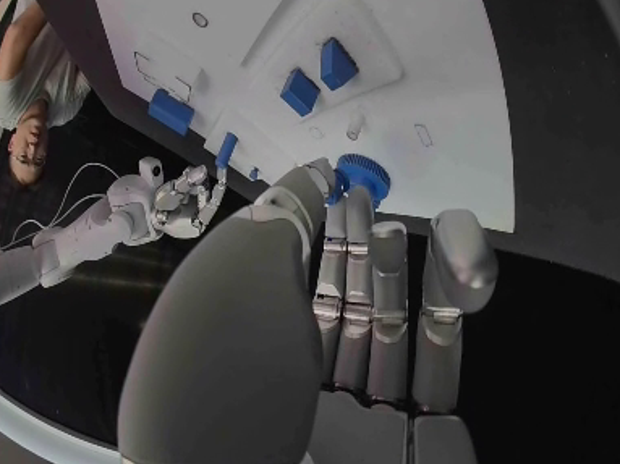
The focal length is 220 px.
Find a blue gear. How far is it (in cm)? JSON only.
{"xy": [360, 170], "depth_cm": 19.5}
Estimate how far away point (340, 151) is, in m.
0.206
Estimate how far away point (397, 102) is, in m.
0.122
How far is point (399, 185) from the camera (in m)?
0.203
